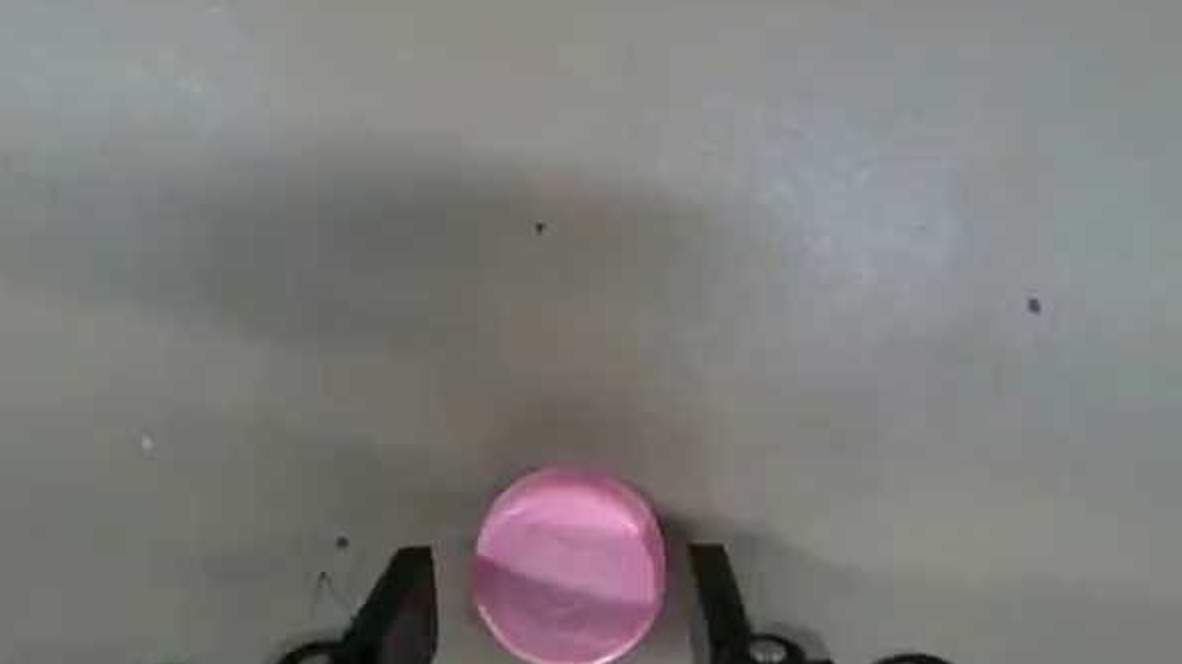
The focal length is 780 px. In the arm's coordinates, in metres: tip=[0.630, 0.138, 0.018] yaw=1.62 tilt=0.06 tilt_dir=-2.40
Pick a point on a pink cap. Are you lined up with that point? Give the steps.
Pink cap: pixel (569, 565)
Where the gripper would land: (566, 574)
Offset right in the image ~ 0.001 m
Offset up in the image ~ 0.005 m
Image right, in the arm's axes = (cos(yaw), sin(yaw)) = (cos(1.62), sin(1.62)) = (-0.049, 0.999)
Image up, in the arm's axes = (-sin(yaw), cos(yaw)) = (-0.999, -0.049)
Move = offset right * image right + offset up * image up = 0.001 * (-0.049, 0.999) + 0.005 * (-0.999, -0.049) = (-0.005, 0.001) m
Goal = tip + move = (0.630, 0.138) + (-0.005, 0.001) = (0.625, 0.139) m
Length of the move = sqrt((-0.005)**2 + 0.001**2) = 0.005 m
Lined up (within 0.02 m)? 0.005 < 0.02, so yes
